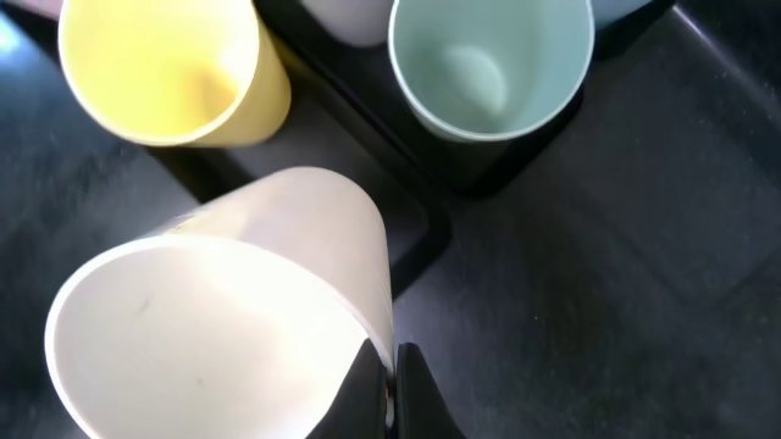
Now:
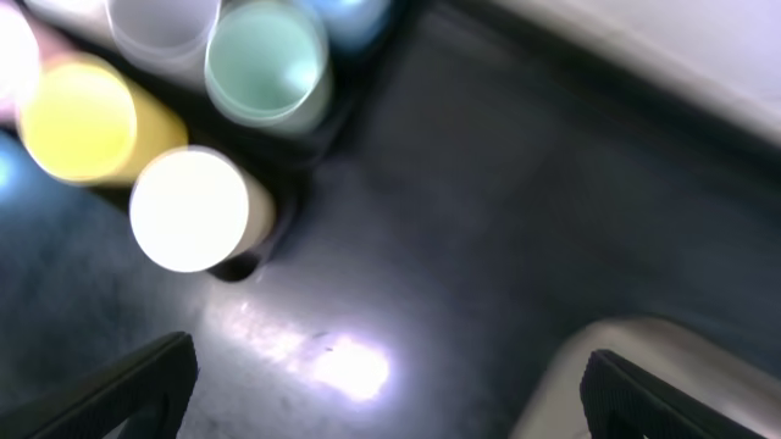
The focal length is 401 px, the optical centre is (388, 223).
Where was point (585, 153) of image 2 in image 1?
out of view
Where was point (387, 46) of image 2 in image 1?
[621, 37]
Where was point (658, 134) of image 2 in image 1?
out of view
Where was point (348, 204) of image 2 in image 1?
[500, 253]
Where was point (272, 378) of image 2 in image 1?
out of view
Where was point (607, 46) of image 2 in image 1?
out of view
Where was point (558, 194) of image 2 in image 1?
out of view
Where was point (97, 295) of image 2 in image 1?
hidden
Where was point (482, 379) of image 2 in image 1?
out of view
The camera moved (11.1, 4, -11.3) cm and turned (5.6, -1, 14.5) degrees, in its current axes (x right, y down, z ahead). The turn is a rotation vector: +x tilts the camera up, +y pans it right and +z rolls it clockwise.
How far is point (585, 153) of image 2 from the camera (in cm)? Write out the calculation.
Same point in image 1: out of view, so can't triangulate
Estimated depth ≈ 34.2 cm
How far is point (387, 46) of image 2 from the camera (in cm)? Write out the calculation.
Same point in image 1: (621, 37)
Lens distortion: small
With the camera's turn undone = (621, 37) rotated by (-5.6, 1, -14.5) degrees = (572, 31)
Shift in x = 572 - 387 = 185 px
Pixels from centre = 572 - 388 = 184 px
Depth = (focal length × move right - pixels from centre × move ahead) / shift = (401 × 11.1 - 184 × (-11.3)) / 185 = (4451.1 - (-2079.2)) / 185 = 6530.3 / 185 = 35.3 cm
